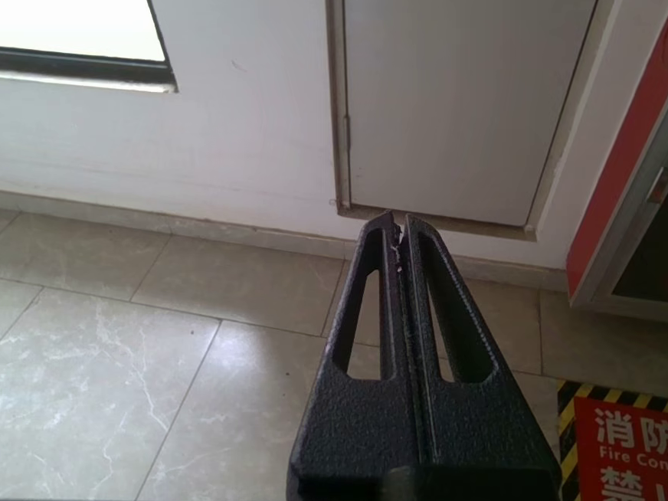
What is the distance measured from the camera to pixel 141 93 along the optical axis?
51.11 inches

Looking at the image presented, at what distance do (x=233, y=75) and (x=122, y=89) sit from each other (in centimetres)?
31.9

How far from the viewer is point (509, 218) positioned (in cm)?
134.8

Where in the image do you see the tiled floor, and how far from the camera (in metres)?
(55, 354), 1.368 metres

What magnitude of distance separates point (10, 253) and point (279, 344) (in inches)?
37.63

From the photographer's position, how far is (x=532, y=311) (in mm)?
1388

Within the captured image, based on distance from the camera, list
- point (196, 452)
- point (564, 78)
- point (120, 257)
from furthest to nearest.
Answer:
point (120, 257) → point (196, 452) → point (564, 78)

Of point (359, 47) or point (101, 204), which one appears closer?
point (359, 47)

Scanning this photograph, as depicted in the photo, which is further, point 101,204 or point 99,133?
point 101,204

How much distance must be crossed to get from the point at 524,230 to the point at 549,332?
11.38 inches

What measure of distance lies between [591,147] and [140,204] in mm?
1308

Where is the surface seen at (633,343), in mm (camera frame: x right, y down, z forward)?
(808, 251, 1294)

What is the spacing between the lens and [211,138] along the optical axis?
1.352m

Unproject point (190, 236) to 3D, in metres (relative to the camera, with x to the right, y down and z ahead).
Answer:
(-0.464, -0.046, 1.630)

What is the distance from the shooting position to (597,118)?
1062 mm

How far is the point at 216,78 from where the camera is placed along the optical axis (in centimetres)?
121.8

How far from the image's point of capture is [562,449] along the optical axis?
1.144 metres

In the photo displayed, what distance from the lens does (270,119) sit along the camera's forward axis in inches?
49.85
